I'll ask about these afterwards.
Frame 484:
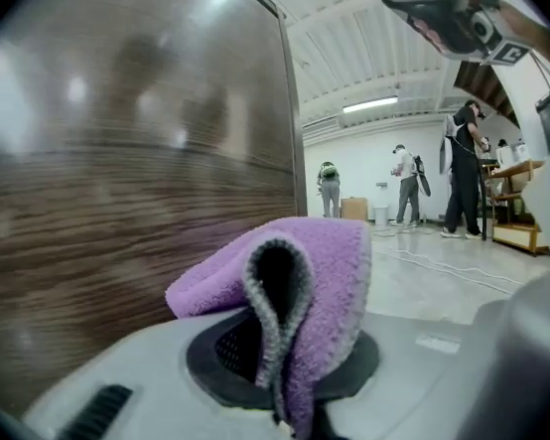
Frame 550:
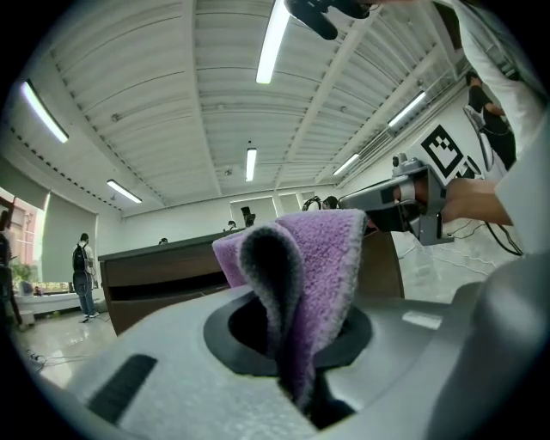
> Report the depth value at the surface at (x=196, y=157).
The camera is 2.43 m from the surface at (x=196, y=157).
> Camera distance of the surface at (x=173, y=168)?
Looks like 2.42 m.
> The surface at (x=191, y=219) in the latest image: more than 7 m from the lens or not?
no
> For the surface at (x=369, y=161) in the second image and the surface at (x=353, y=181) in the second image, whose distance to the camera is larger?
The farther one is the surface at (x=353, y=181) in the second image.
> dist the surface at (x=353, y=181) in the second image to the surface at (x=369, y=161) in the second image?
Roughly 1.23 m.
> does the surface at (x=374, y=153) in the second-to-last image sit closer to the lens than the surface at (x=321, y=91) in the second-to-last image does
no
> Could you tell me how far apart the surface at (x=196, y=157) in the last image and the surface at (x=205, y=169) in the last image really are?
About 0.44 m, straight-line.
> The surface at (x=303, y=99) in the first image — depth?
It's roughly 2.93 m from the lens.
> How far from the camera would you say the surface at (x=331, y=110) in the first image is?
Somewhere near 3.28 m.
